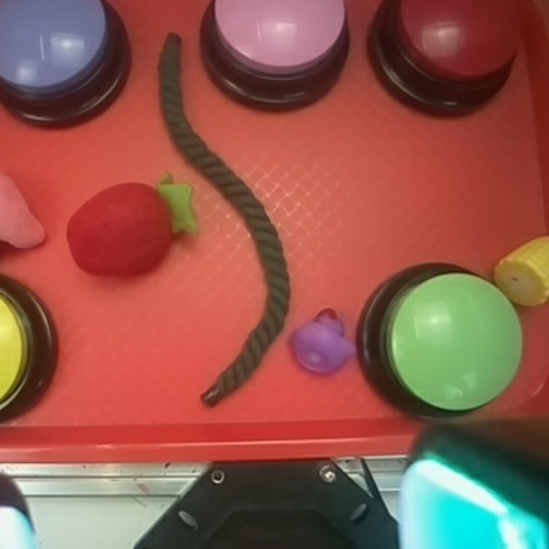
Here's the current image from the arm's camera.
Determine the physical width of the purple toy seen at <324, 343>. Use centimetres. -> About 3.0 centimeters.
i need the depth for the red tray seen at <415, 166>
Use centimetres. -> About 29.4 centimeters.
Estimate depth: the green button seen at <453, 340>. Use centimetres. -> About 25.6 centimeters.
